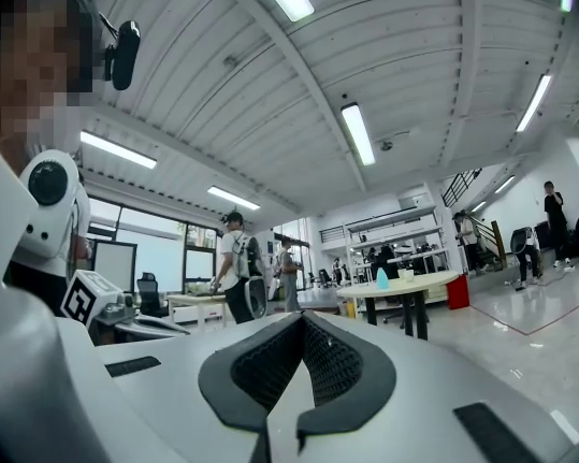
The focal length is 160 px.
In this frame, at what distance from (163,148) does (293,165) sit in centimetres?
224.2

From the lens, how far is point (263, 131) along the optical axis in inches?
82.88

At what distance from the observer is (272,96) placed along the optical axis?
5.240ft

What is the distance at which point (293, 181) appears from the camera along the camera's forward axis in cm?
337.3

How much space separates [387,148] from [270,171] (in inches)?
80.97

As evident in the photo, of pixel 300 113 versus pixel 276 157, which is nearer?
pixel 300 113

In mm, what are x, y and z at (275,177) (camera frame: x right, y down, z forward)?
(-291, -1097, 3226)

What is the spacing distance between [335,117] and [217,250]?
4422 millimetres

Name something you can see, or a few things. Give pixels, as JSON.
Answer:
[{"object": "table", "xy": [399, 284]}]

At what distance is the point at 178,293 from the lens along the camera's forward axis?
349.2 cm

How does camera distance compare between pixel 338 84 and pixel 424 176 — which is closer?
pixel 338 84

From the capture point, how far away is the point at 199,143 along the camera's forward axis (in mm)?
2132

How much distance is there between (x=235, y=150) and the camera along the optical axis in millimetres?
2410

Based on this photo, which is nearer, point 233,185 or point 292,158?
point 292,158

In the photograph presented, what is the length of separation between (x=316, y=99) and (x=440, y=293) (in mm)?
3619

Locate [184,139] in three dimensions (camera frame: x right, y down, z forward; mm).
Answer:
(-1556, -1346, 1992)

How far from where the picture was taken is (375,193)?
355.4 cm

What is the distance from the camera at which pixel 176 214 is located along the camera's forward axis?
3811mm
